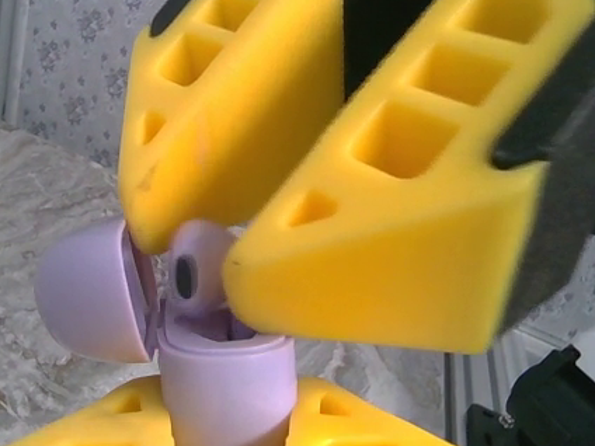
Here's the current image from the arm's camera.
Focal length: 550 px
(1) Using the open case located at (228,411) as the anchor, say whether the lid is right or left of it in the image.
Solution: left
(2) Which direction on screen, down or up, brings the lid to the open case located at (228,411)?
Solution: down
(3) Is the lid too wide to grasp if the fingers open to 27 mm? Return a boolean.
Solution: False
